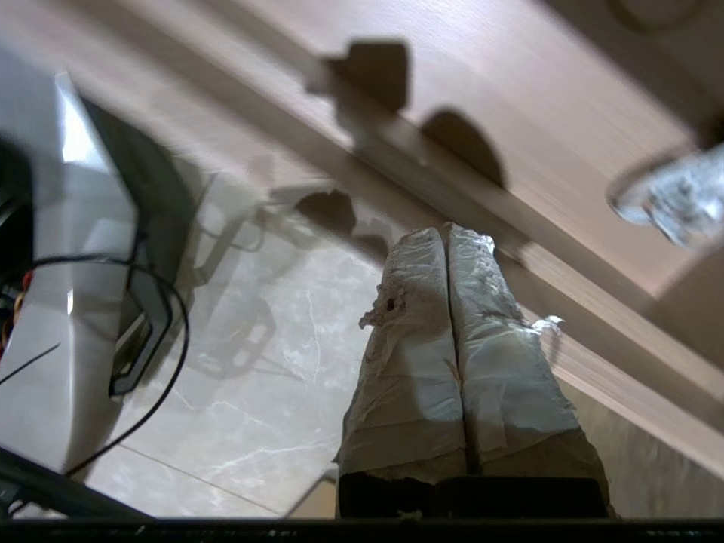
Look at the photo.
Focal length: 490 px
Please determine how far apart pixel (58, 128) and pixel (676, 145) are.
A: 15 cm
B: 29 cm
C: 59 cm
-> C
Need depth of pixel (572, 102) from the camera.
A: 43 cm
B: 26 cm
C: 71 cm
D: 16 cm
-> A
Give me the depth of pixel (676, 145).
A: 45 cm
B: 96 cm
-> A
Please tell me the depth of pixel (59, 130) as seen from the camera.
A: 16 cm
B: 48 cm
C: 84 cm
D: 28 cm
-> B
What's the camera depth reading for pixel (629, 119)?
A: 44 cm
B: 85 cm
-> A
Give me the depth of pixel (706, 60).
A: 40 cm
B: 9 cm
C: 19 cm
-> A
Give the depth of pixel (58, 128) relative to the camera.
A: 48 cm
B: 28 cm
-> A
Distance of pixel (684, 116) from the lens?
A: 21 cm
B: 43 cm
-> B
